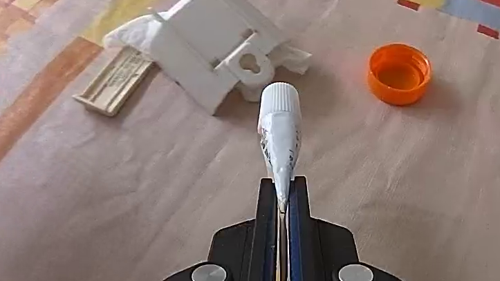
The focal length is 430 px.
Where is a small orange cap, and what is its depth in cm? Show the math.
Pixel: (400, 73)
Edge pixels: (368, 68), (429, 80)
Apparent size = √((429 − 368)² + (80 − 68)²) = 62 px
Physical size ≈ 3.0 cm
Distance from the camera = focal length × physical size / apparent size = 430 × 3.0 / 62 = 20.8 cm
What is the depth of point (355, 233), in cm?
15.4
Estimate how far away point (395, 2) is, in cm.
24.1
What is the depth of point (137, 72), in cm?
21.0
